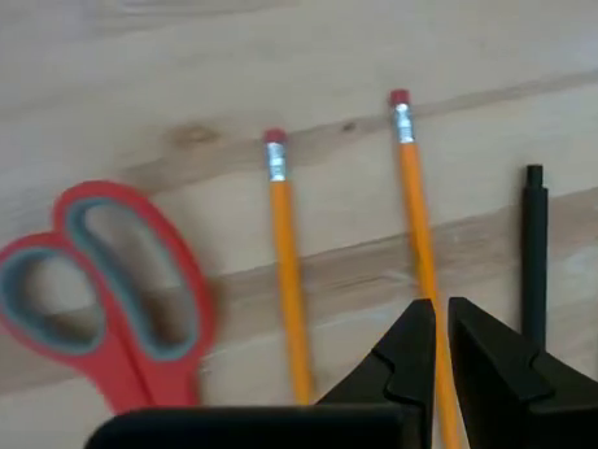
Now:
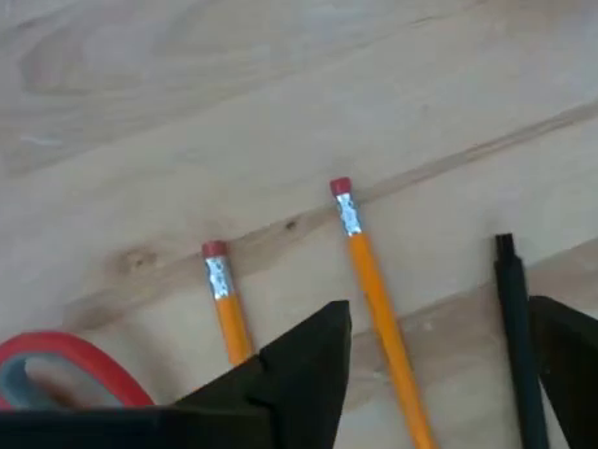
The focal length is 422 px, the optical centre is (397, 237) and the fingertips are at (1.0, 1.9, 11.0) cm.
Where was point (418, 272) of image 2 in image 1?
[455, 188]
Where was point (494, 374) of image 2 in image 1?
[505, 290]
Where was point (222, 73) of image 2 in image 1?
out of view
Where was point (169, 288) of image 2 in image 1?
[225, 168]
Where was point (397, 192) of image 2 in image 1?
[447, 114]
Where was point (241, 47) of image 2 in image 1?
out of view
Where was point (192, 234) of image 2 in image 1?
[254, 121]
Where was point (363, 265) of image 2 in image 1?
[409, 174]
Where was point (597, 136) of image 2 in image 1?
out of view
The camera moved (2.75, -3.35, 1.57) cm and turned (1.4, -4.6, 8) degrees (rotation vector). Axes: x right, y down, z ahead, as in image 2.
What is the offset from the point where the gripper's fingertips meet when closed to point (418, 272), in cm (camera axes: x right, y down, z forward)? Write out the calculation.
Same point in image 1: (455, 188)
Lens distortion: small
Corrected for the turn = (455, 188) rotated by (-1.4, 4.6, -8) degrees = (483, 188)
Shift in y = 188 − 272 = -84 px
Pixels from centre = 188 − 237 = -49 px
Depth = (focal length × move down − pixels from centre × move ahead) / shift = (422 × (-3.35) − (-49) × 1.57) / (-84) = (-1413.7 − (-76.93)) / (-84) = -1336.77 / (-84) = 15.9 cm
Right of the camera = (x − centre x) × depth / focal length = (418 − 397) × 15.9 / 422 = 0.8 cm
Down from the camera = (y − centre y) × depth / focal length = (272 − 237) × 15.9 / 422 = 1.3 cm
Offset = (right, down, depth) − fingertips = (0.8, 1.3, 15.9) − (1.0, 1.9, 11.0) = (-0.2, -0.6, 4.9) cm
Is that point where the fingertips would close? no
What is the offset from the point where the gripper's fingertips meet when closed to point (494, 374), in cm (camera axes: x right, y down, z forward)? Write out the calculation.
Same point in image 1: (505, 290)
Lens distortion: small
Corrected for the turn = (505, 290) rotated by (-1.4, 4.6, -8) degrees = (550, 284)
Shift in y = 284 − 374 = -90 px
Pixels from centre = 284 − 237 = 47 px
Depth = (focal length × move down − pixels from centre × move ahead) / shift = (422 × (-3.35) − 47 × 1.57) / (-90) = (-1413.7 − 73.79) / (-90) = -1487.49 / (-90) = 16.5 cm
Right of the camera = (x − centre x) × depth / focal length = (494 − 397) × 16.5 / 422 = 3.8 cm
Down from the camera = (y − centre y) × depth / focal length = (374 − 237) × 16.5 / 422 = 5.4 cm
Offset = (right, down, depth) − fingertips = (3.8, 5.4, 16.5) − (1.0, 1.9, 11.0) = (2.8, 3.5, 5.5) cm
Is that point where the fingertips would close? no
